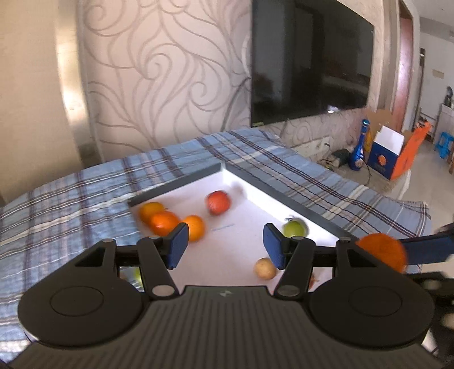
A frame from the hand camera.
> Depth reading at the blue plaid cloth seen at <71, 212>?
Maybe 29.8 centimetres.
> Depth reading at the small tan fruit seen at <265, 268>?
Maybe 19.9 centimetres.
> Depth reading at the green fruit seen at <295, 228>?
Maybe 23.8 centimetres.
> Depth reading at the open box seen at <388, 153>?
Maybe 99.4 centimetres.
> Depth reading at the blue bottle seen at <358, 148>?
Maybe 105.6 centimetres.
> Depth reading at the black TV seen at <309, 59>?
Maybe 64.1 centimetres.
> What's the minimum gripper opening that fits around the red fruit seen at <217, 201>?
Approximately 3.6 centimetres.
